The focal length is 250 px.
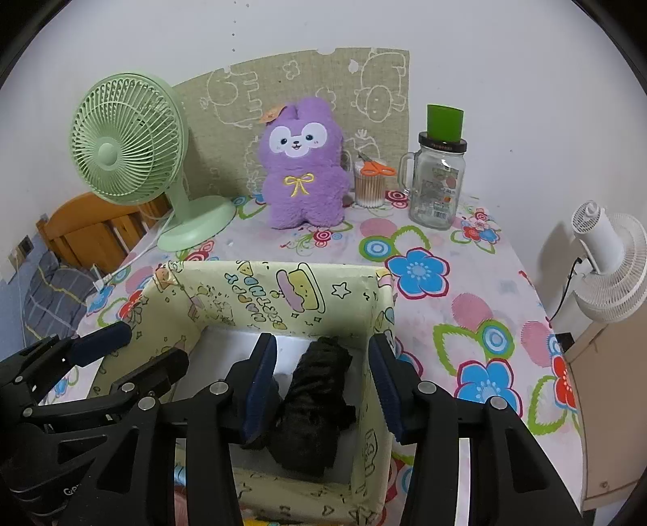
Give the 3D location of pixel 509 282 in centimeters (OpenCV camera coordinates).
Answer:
(24.8, 0.6, 26.1)

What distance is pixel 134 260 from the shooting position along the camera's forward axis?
37.4cm

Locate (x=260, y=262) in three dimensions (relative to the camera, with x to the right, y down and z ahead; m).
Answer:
(-0.044, -0.011, 0.177)

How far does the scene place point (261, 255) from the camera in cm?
34.2

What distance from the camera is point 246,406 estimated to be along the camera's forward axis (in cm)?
6.7

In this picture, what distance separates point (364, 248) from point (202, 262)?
8.44 inches

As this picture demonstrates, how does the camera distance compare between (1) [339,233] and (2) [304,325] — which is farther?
(1) [339,233]

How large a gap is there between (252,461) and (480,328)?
251mm

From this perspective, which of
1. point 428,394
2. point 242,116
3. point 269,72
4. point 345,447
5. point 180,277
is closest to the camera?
point 428,394

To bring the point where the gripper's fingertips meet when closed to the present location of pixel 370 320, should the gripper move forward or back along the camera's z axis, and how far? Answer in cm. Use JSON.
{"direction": "forward", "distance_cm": 5.5}

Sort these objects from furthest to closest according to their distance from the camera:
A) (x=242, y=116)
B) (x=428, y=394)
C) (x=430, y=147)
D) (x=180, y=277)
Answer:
(x=242, y=116)
(x=430, y=147)
(x=180, y=277)
(x=428, y=394)

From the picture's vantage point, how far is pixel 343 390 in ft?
0.58

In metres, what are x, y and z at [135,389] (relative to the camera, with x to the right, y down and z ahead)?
(-0.078, 0.047, 0.075)

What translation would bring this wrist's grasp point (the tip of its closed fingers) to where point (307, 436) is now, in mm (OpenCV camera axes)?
(-10, 66, 7)

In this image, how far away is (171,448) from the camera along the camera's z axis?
5.3 centimetres

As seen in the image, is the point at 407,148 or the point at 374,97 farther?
the point at 407,148

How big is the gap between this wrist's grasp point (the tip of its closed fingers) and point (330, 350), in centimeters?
6.1

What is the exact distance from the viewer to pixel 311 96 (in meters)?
0.35

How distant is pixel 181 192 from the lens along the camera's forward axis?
0.38 m

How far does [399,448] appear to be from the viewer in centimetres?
15.5

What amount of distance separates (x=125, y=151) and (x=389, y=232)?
38.9cm

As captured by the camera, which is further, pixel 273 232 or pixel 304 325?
pixel 273 232

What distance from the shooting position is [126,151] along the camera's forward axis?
215 millimetres

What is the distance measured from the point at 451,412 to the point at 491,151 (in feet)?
1.67

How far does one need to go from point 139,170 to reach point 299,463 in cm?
36.8

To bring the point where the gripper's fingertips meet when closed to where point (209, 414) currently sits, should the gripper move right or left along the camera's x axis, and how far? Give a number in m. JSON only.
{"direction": "left", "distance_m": 0.034}

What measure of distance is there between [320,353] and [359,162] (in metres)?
0.33
